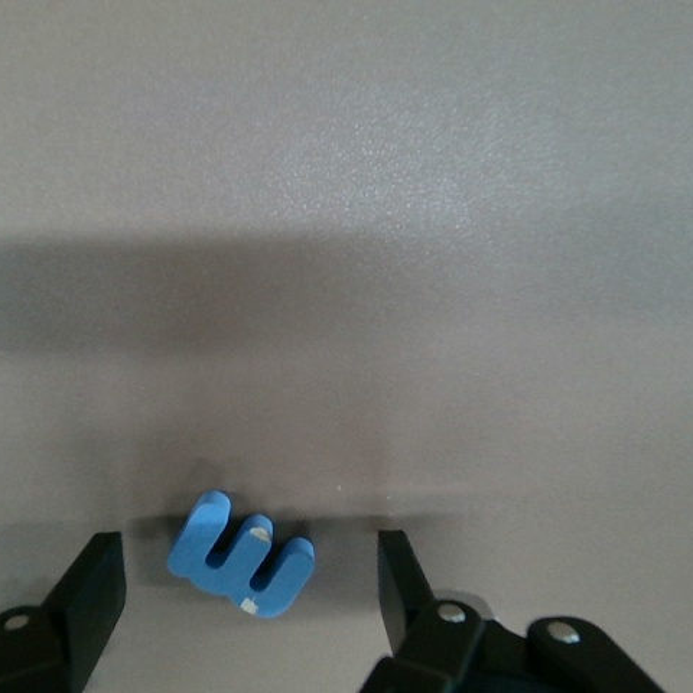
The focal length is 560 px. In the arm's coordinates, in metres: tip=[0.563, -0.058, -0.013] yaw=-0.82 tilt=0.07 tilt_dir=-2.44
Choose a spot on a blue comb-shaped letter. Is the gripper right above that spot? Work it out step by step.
Blue comb-shaped letter: at (243, 555)
Where the gripper would land: (249, 552)
Offset right in the image ~ 0.000 m
Offset up in the image ~ 0.008 m
Image right, in the arm's axes = (cos(yaw), sin(yaw)) = (cos(-0.82), sin(-0.82)) = (0.682, -0.731)
Image up, in the arm's axes = (-sin(yaw), cos(yaw)) = (0.731, 0.682)
Move = offset right * image right + offset up * image up = 0.000 * (0.682, -0.731) + 0.008 * (0.731, 0.682) = (0.006, 0.005) m
Goal = tip + move = (0.563, -0.058) + (0.006, 0.005) = (0.569, -0.053) m
Distance to move = sqrt(0.006**2 + 0.005**2) = 0.008 m
Lined up (within 0.02 m)? 0.008 < 0.02, so yes
